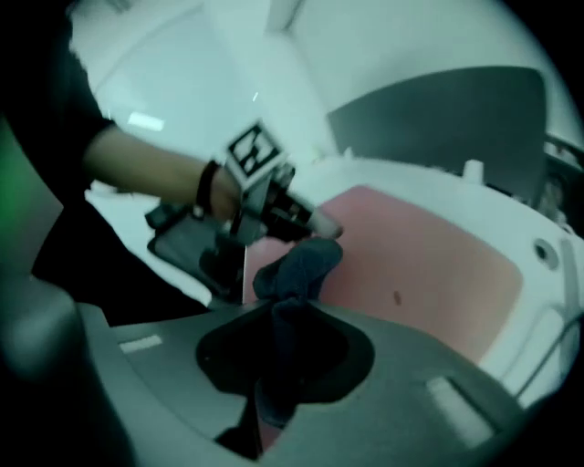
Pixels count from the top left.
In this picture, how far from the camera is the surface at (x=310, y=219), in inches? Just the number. 6.9
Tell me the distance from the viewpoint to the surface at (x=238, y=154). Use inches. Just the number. 5.5
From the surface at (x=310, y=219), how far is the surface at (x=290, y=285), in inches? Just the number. 3.7
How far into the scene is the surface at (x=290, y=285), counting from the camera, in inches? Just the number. 4.1
